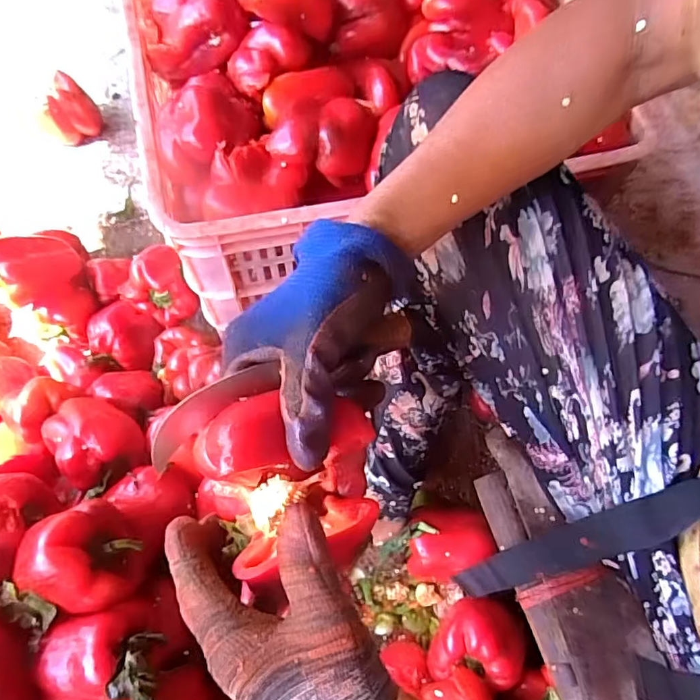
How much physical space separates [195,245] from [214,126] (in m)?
0.109

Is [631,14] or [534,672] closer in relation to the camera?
[631,14]

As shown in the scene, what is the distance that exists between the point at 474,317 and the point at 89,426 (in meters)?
0.408

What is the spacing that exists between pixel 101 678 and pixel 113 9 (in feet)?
3.813

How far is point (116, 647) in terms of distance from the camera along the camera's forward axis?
1.293 ft

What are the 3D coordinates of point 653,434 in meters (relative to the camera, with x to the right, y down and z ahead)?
(0.207, 0.060, 0.345)

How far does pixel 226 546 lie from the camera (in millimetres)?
277

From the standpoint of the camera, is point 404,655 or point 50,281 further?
point 50,281

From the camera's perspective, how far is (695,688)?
290mm

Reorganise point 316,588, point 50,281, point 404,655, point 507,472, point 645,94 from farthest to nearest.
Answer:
point 50,281, point 404,655, point 507,472, point 645,94, point 316,588

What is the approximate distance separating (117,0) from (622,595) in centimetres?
128.4

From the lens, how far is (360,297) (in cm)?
28.5

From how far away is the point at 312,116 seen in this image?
0.506 m

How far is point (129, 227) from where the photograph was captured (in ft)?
2.831

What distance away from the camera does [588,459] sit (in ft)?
1.188

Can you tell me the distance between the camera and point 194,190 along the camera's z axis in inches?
21.27

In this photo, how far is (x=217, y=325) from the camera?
661 mm

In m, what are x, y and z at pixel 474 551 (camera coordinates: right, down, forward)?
(0.133, 0.218, 0.523)

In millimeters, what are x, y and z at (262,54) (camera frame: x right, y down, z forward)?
(-87, -288, 570)

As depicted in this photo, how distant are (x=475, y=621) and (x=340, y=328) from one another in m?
0.381

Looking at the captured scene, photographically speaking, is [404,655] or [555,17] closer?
[555,17]

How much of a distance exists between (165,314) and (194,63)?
0.932 ft

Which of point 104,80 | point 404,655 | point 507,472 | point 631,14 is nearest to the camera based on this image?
point 631,14
